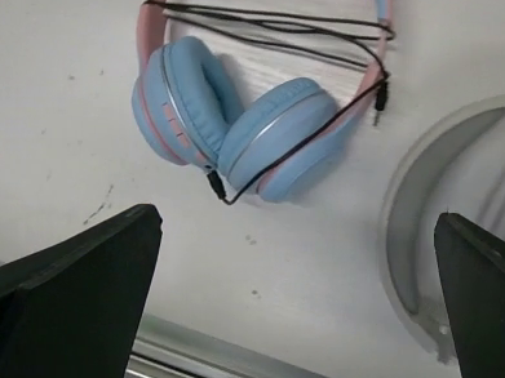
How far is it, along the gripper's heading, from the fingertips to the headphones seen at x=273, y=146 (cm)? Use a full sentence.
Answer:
In the gripper's forward direction, the gap from the tips to the headphones seen at x=273, y=146 measures 12 centimetres.
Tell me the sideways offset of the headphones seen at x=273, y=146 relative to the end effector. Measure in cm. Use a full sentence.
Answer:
Relative to the jaws, the side-to-side position of the headphones seen at x=273, y=146 is 2 centimetres to the left.
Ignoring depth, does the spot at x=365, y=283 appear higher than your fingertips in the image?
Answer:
No.
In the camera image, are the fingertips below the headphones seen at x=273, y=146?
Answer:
Yes.
